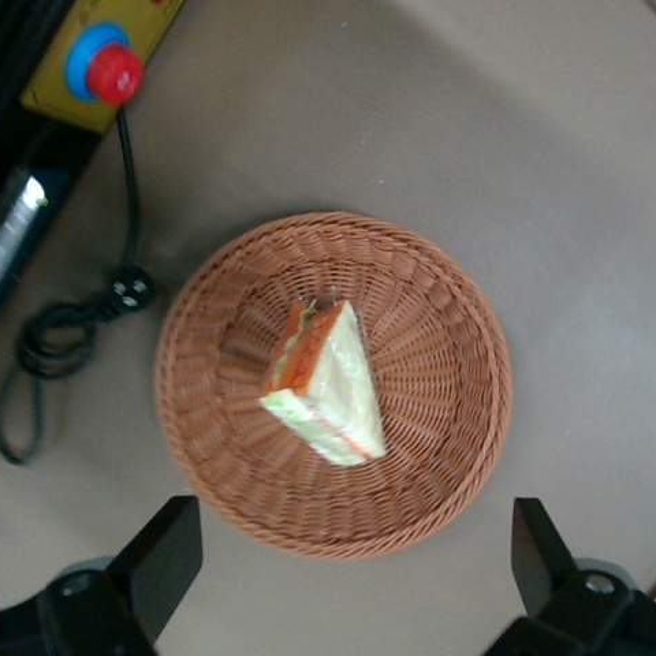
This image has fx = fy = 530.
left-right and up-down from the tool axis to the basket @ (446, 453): 2.2 inches to the right, 4.2 inches down.
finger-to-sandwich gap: 8.5 inches.
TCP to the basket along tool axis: 11.9 inches.
